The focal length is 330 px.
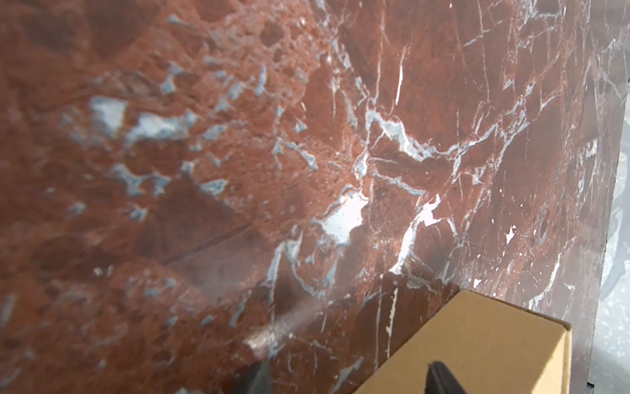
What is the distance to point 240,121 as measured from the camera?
0.086m

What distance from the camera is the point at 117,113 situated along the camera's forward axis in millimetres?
70

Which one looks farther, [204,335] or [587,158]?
[587,158]

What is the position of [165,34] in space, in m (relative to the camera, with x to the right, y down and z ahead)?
(-0.032, -0.033, 0.074)

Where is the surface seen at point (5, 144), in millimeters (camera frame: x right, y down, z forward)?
(-52, -8, 61)

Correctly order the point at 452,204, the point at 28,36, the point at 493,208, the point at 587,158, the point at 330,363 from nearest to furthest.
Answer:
the point at 28,36, the point at 330,363, the point at 452,204, the point at 493,208, the point at 587,158

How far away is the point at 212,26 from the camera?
79 millimetres

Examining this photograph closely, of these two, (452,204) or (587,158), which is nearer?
(452,204)

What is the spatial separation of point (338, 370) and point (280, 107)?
0.292 ft

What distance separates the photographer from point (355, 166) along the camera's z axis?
113 millimetres

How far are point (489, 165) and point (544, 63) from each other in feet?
0.328

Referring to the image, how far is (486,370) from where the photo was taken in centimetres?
12.1

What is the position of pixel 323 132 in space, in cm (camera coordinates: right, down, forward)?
(0.3, -1.9, 10.3)

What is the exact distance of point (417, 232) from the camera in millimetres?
141

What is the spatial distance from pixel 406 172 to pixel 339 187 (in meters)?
0.037

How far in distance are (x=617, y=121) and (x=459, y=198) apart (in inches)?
16.76

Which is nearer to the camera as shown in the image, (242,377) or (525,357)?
(242,377)

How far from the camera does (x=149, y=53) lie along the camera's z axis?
0.072 metres

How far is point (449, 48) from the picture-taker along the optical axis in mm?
140

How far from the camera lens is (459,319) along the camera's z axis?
15.1cm

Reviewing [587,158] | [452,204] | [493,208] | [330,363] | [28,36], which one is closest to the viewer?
[28,36]

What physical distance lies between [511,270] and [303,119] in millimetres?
199

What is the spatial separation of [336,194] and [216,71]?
0.050 metres
